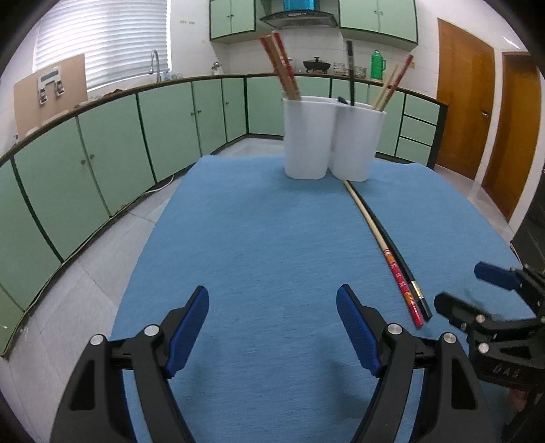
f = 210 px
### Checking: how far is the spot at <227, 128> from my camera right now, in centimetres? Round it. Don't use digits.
One hundred ninety centimetres

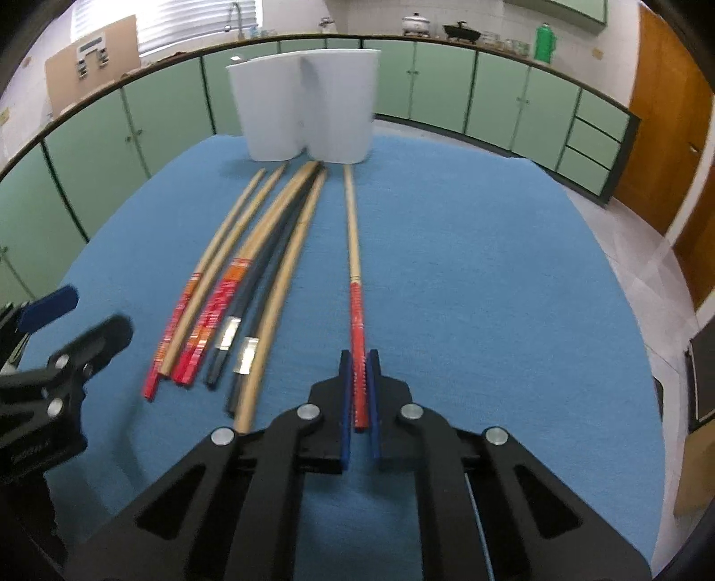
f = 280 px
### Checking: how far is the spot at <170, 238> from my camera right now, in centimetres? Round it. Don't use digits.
Twenty centimetres

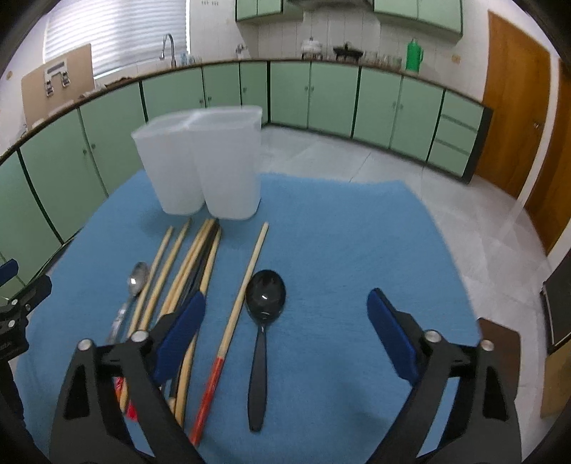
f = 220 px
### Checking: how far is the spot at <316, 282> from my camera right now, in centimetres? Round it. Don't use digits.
Twenty-one centimetres

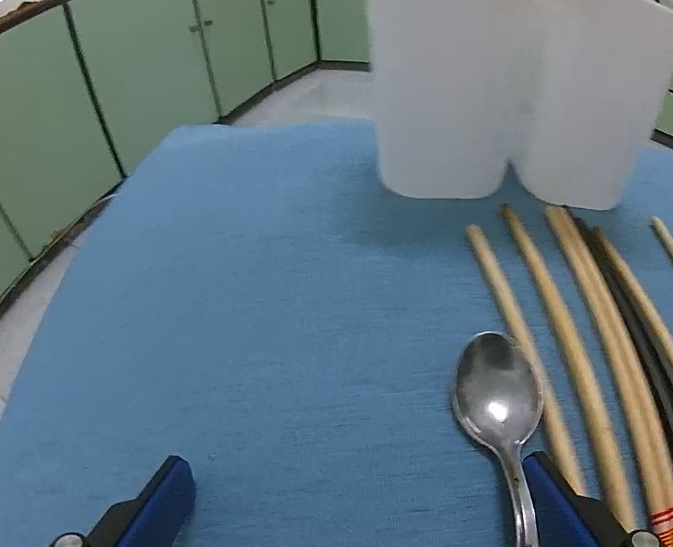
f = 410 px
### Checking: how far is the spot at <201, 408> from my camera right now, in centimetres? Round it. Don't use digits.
Thirteen centimetres

